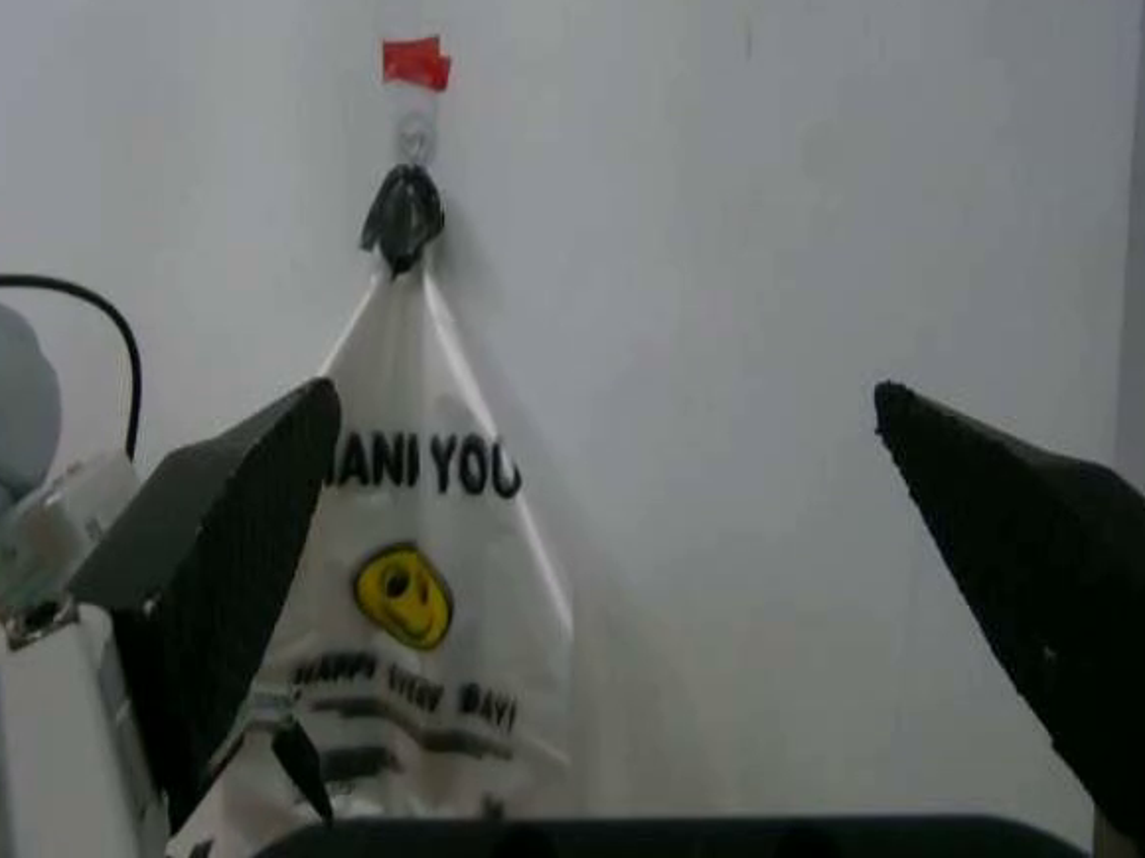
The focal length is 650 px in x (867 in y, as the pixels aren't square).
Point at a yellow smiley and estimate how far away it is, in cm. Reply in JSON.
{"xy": [399, 586], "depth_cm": 54.6}
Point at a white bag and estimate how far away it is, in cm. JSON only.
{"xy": [417, 651], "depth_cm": 52.7}
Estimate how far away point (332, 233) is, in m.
0.56
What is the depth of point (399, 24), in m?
0.54
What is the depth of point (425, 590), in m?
0.53
